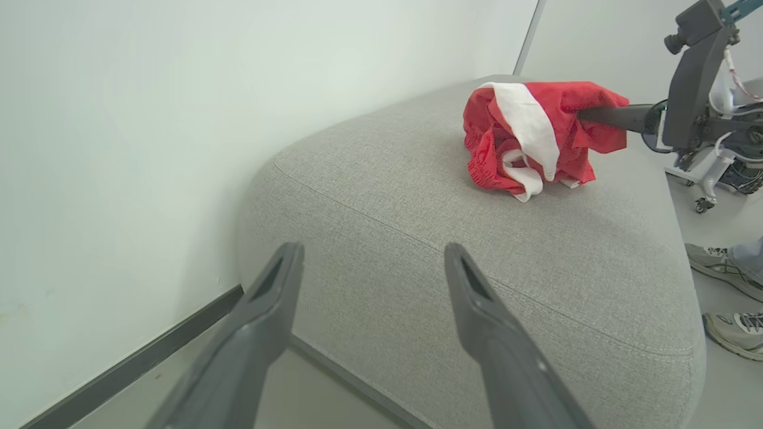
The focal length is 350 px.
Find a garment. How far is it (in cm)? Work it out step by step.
Pixel: (528, 139)
Edges: (464, 141), (625, 141)
Apparent size = 625 - 464 = 161 px
Physical size ≈ 18.0 cm
Depth = focal length * physical size / apparent size = 350 * 18.0 / 161 = 39.1 cm
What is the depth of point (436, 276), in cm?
35.3
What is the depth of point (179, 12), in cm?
34.2
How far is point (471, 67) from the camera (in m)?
1.124
